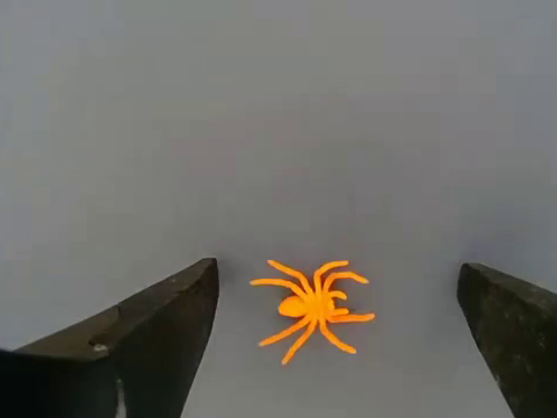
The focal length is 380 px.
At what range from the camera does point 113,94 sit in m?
0.123

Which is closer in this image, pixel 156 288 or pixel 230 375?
pixel 156 288

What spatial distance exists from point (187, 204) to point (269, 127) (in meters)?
0.036

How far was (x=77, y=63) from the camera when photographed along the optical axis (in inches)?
4.87

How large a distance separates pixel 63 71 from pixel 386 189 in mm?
111

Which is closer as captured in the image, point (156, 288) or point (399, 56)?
point (156, 288)

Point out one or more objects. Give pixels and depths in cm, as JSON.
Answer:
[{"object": "orange spider", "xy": [312, 308], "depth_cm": 11.7}]

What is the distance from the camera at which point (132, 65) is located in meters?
0.121

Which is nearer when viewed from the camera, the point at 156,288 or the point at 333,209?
the point at 156,288

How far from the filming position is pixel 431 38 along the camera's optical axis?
0.108m

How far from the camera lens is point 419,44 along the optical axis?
10.8 cm

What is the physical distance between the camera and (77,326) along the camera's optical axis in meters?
0.067

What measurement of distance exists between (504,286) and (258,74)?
0.290 ft

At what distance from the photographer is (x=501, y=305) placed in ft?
0.274

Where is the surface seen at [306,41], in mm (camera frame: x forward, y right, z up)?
(113, 9, 50)

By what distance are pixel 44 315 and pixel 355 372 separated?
10.9 centimetres

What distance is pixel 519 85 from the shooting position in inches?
4.13

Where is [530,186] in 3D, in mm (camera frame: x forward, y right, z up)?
(107, 74, 7)
